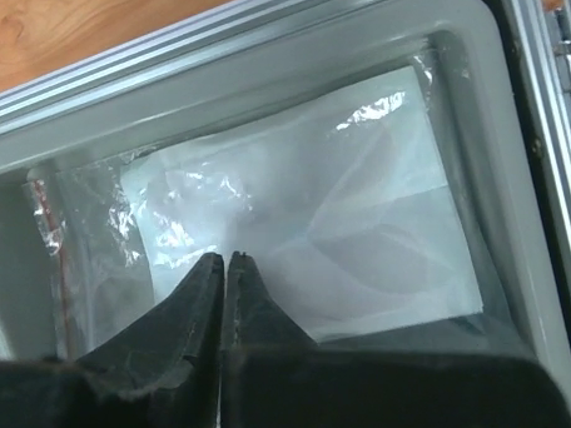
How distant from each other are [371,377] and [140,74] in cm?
9.9

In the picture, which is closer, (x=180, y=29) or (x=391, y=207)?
(x=180, y=29)

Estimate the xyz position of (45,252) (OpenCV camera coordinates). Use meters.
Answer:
(-0.074, 0.012, 0.160)

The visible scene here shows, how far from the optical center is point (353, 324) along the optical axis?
5.62 inches

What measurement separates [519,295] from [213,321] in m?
0.069

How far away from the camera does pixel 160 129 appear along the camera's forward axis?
0.435 ft

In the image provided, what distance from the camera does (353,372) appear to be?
0.113 feet

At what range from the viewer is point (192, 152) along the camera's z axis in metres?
0.144

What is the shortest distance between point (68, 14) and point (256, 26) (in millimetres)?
161

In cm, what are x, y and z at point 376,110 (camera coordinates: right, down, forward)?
(2.2, -2.6, 13.4)

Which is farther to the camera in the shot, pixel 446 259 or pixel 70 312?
pixel 70 312

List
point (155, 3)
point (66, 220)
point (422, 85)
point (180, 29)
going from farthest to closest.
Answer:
1. point (155, 3)
2. point (66, 220)
3. point (422, 85)
4. point (180, 29)

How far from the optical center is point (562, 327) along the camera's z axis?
0.121 meters

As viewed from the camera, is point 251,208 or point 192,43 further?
point 251,208

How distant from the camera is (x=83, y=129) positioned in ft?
0.403

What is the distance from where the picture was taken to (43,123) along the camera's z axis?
0.124 m

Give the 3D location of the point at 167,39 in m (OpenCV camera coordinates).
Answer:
(-0.025, -0.036, 0.109)

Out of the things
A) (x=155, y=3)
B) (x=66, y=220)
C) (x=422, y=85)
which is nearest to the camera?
(x=422, y=85)

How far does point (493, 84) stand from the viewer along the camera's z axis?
0.355 ft

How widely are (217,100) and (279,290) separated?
55 millimetres

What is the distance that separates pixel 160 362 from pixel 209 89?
0.064 m

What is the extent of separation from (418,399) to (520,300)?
102 mm

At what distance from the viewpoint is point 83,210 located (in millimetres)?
158
